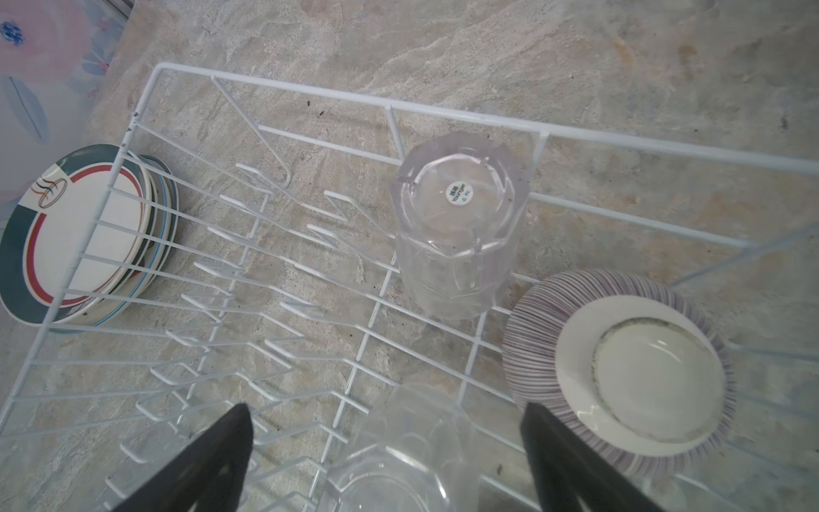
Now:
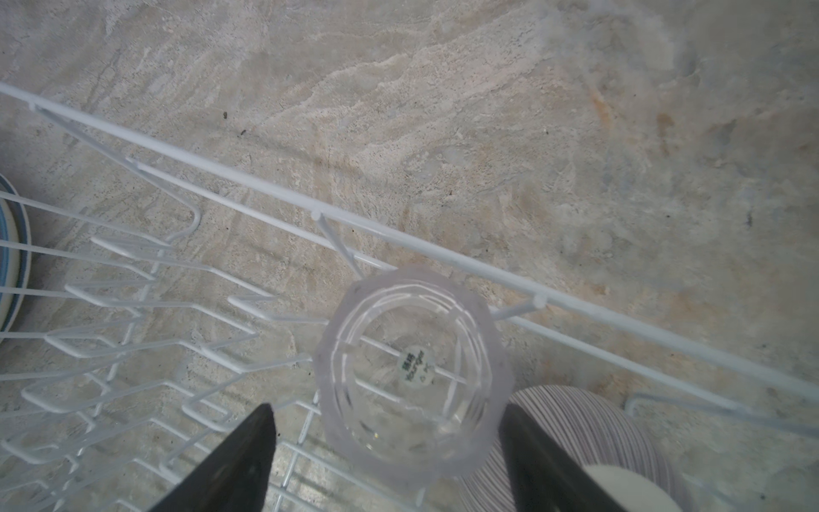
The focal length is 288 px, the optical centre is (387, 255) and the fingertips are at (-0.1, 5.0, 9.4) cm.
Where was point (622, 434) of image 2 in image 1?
[644, 284]
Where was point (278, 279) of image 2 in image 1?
[349, 215]
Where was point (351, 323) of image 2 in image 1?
[413, 174]
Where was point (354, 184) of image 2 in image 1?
[407, 140]
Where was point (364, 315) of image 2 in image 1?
[421, 170]
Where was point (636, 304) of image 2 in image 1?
[668, 209]
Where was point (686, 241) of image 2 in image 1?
[717, 150]
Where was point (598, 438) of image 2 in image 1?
[622, 287]
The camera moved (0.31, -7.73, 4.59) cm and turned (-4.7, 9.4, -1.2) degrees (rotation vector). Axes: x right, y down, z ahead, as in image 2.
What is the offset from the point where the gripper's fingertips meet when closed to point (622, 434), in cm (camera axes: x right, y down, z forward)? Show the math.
In image 1: (644, 284)
Lens distortion: small
With the camera's turn undone = (644, 284) rotated by (4.7, -9.4, 1.2) degrees = (568, 263)
Parallax in y = 263 - 434 = -171 px
Pixels from centre = 263 - 255 = 8 px
Depth = (focal length * move down - pixels from centre * move ahead) / parallax = (288 * (-7.73) - 8 * 4.59) / (-171) = (-2226.24 - 36.72) / (-171) = -2262.96 / (-171) = 13.2 cm
Right of the camera ≈ 10.9 cm
Down from the camera ≈ 7.7 cm
From the fingertips = (right, down, depth) - fingertips = (10.9, 7.7, 13.2) - (-0.1, 5.0, 9.4) = (11.0, 2.7, 3.8) cm
Between the fingers? no
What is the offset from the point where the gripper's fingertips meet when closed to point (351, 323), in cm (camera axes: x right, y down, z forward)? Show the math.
In image 1: (413, 174)
Lens distortion: small
With the camera's turn undone = (413, 174) rotated by (4.7, -9.4, 1.2) degrees = (368, 148)
Parallax in y = 148 - 323 = -175 px
Pixels from centre = 148 - 255 = -107 px
Depth = (focal length * move down - pixels from centre * move ahead) / parallax = (288 * (-7.73) - (-107) * 4.59) / (-175) = (-2226.24 - (-491.13)) / (-175) = -1735.11 / (-175) = 9.9 cm
Right of the camera ≈ -1.2 cm
Down from the camera ≈ 2.2 cm
From the fingertips = (right, down, depth) - fingertips = (-1.2, 2.2, 9.9) - (-0.1, 5.0, 9.4) = (-1.1, -2.8, 0.5) cm
Between the fingers? no
